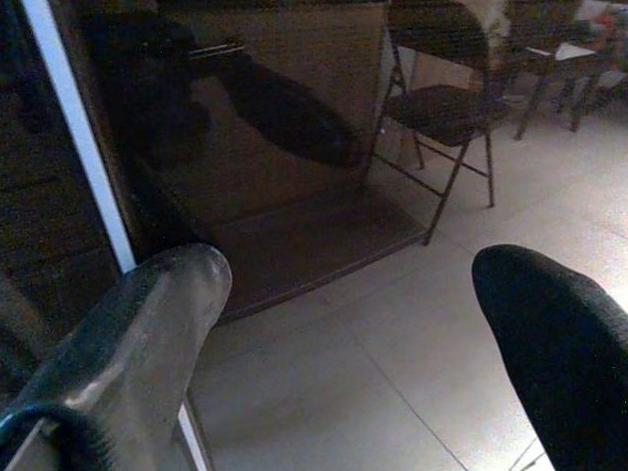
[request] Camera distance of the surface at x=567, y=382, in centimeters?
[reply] 7.1 cm.
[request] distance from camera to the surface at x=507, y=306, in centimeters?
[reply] 8.6 cm.
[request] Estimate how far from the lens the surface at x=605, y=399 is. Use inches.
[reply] 2.4 in.
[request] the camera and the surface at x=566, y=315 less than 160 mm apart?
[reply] Yes.
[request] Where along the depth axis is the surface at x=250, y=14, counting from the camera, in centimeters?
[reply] 11.4 cm.
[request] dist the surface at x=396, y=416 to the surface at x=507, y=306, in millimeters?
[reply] 921 mm.
